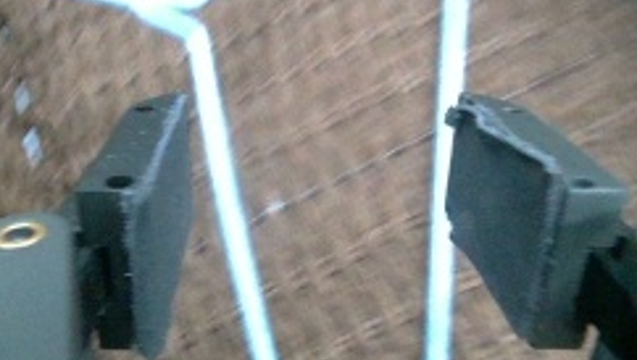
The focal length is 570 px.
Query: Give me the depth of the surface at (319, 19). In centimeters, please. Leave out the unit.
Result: 23.4
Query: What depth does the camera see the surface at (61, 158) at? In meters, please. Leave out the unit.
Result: 0.215
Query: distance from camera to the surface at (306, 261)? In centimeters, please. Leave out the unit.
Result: 20.3
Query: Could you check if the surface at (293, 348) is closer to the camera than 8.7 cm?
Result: No.
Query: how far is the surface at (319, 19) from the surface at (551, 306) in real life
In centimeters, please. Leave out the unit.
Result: 17.3
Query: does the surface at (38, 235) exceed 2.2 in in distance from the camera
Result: Yes.
